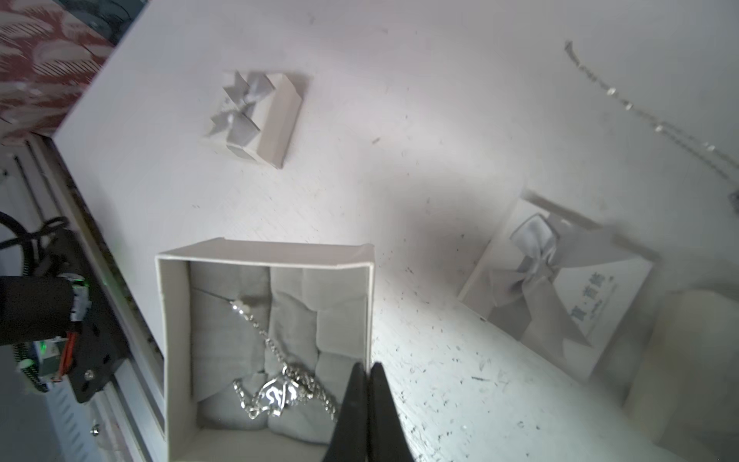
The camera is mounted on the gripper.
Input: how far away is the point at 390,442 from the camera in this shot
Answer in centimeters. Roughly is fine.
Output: 6 centimeters.
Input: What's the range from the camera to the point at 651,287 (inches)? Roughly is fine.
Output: 6 inches.
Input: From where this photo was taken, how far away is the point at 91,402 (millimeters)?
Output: 270 millimeters.
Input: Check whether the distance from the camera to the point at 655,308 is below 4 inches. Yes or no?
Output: No.
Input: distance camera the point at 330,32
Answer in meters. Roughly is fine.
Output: 0.27 meters.
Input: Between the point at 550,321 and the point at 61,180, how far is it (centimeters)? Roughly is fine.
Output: 61 centimeters.
